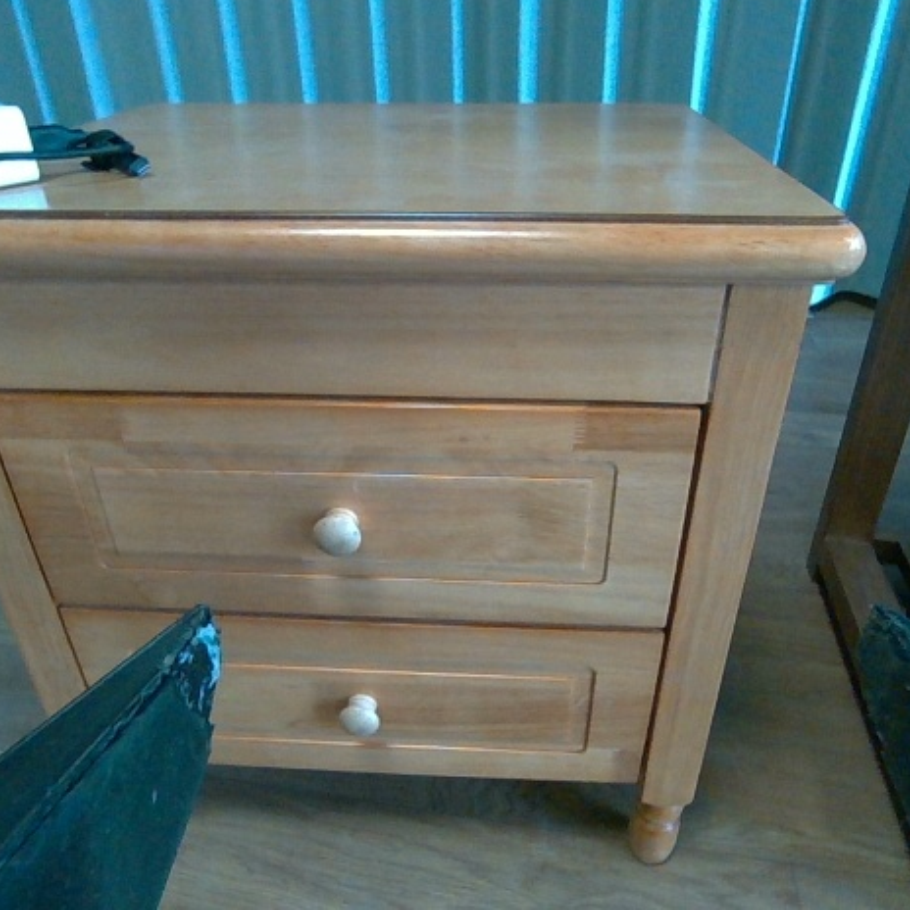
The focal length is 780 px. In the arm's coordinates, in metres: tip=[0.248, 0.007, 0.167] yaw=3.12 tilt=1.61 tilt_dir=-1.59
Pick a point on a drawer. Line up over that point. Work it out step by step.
Drawer: at (344, 505)
Going straight down, the gripper lands: below the image
Offset right in the image ~ -0.077 m
Offset up in the image ~ 0.281 m
Image right, in the arm's axes = (cos(yaw), sin(yaw)) = (cos(3.12), sin(3.12)) = (-1.000, 0.022)
Image up, in the arm's axes = (-sin(yaw), cos(yaw)) = (-0.022, -1.000)
Move = offset right * image right + offset up * image up = -0.077 * (-1.000, 0.022) + 0.281 * (-0.022, -1.000) = (0.071, -0.283) m
New position = tip + move = (0.248, 0.007) + (0.071, -0.283) = (0.319, -0.276) m
Length of the move = sqrt(0.071**2 + (-0.283)**2) = 0.292 m
Lined up already (within 0.02 m)? 0.292 >= 0.02, so no
